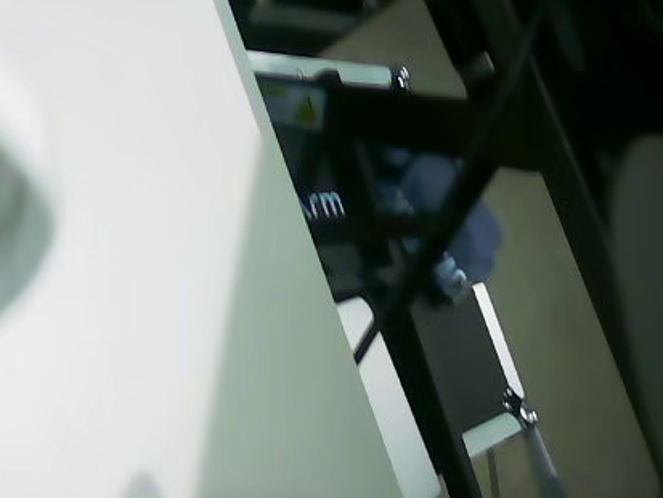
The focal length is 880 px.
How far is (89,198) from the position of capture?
0.886 ft

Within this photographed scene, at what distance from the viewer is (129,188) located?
282 mm

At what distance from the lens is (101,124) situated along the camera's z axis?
0.283 meters

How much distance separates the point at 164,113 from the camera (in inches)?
11.92

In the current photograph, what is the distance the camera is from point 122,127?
288mm
